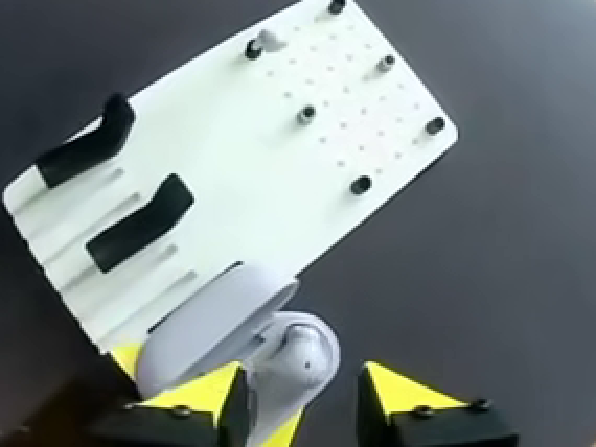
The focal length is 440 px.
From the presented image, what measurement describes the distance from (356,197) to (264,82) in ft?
0.333

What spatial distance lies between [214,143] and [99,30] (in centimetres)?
12.7

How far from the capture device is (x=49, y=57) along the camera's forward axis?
0.874ft

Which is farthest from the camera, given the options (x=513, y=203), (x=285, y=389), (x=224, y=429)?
(x=513, y=203)

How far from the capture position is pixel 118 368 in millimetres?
107

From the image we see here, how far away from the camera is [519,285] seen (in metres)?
0.327

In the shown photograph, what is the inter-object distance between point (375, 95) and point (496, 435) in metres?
0.277

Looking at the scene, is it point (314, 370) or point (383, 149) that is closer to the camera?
point (314, 370)

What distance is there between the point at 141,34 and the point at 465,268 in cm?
29.5

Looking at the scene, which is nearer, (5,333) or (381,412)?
(381,412)

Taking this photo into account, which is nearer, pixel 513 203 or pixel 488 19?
pixel 513 203

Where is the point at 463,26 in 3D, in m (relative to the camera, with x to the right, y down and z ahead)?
(0.149, -0.180, 0.354)

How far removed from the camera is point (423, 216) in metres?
0.313

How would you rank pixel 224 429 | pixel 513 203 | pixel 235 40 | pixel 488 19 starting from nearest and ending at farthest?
pixel 224 429 < pixel 235 40 < pixel 513 203 < pixel 488 19

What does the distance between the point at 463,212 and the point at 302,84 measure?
0.505 feet

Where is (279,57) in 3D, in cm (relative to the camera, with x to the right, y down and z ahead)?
(-1.4, -11.8, 30.0)

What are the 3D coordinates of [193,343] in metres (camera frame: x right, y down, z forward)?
(-0.023, 0.027, 0.095)

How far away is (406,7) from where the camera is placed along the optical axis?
1.121ft

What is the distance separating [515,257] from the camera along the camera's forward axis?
12.98 inches

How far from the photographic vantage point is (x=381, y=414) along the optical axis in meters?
0.090

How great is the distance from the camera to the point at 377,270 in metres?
0.299

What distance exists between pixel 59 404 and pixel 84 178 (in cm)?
18.3

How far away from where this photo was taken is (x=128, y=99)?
0.277 m
